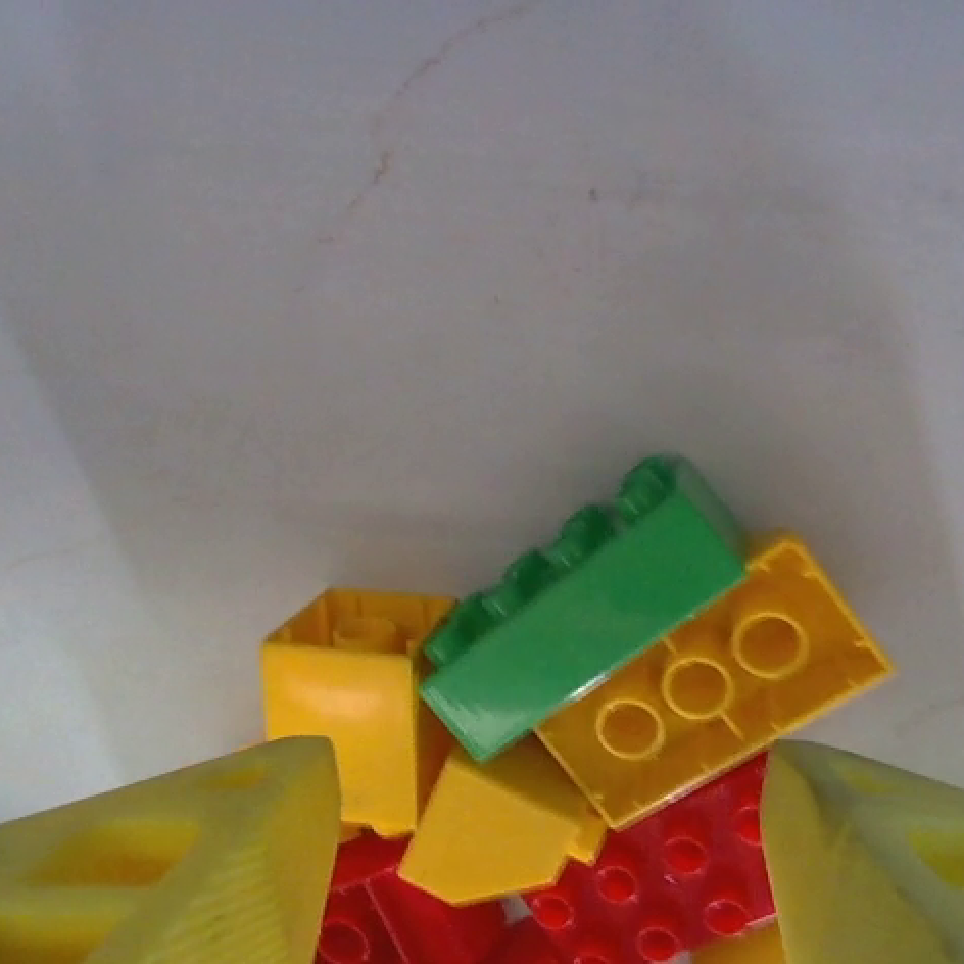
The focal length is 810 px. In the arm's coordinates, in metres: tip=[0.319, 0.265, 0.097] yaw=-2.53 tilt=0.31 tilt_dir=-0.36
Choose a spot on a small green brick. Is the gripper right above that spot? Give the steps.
Small green brick: at (634, 562)
Where the gripper would land: (602, 622)
Gap right in the picture ≈ 0.005 m
Gap up in the picture ≈ 0.011 m
Picture right, in the arm's axes = (cos(yaw), sin(yaw)) = (cos(-2.53), sin(-2.53)) = (-0.819, -0.574)
Picture up, in the arm's axes = (-sin(yaw), cos(yaw)) = (0.574, -0.819)
Move = gap right × picture right + gap up × picture up = 0.005 × (-0.819, -0.574) + 0.011 × (0.574, -0.819) = (0.002, -0.012) m
Target = tip + move = (0.319, 0.265) + (0.002, -0.012) = (0.321, 0.253) m
Length of the move = √(0.002² + (-0.012)²) = 0.012 m
Lined up (within 0.02 m)? 0.012 < 0.02, so yes
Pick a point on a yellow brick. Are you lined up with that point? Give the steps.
Yellow brick: at (344, 664)
Where the gripper would land: (602, 622)
Gap right in the picture ≈ -0.049 m
Gap up in the picture ≈ -0.013 m
Picture right, in the arm's axes = (cos(yaw), sin(yaw)) = (cos(-2.53), sin(-2.53)) = (-0.819, -0.574)
Picture up, in the arm's axes = (-sin(yaw), cos(yaw)) = (0.574, -0.819)
Move = gap right × picture right + gap up × picture up = -0.049 × (-0.819, -0.574) + (-0.013) × (0.574, -0.819) = (0.033, 0.039) m
Target = tip + move = (0.319, 0.265) + (0.033, 0.039) = (0.352, 0.304) m
Length of the move = √(0.033² + 0.039²) = 0.051 m
Lined up (within 0.02 m)? 0.051 ≥ 0.02, so no
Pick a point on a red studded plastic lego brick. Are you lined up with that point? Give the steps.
Red studded plastic lego brick: at (675, 883)
Where the gripper would land: (602, 622)
Gap right in the picture ≈ 0.015 m
Gap up in the picture ≈ -0.059 m
Picture right, in the arm's axes = (cos(yaw), sin(yaw)) = (cos(-2.53), sin(-2.53)) = (-0.819, -0.574)
Picture up, in the arm's axes = (-sin(yaw), cos(yaw)) = (0.574, -0.819)
Move = gap right × picture right + gap up × picture up = 0.015 × (-0.819, -0.574) + (-0.059) × (0.574, -0.819) = (-0.046, 0.040) m
Target = tip + move = (0.319, 0.265) + (-0.046, 0.040) = (0.273, 0.305) m
Length of the move = √((-0.046)² + 0.040²) = 0.061 m
Lined up (within 0.02 m)? 0.061 ≥ 0.02, so no
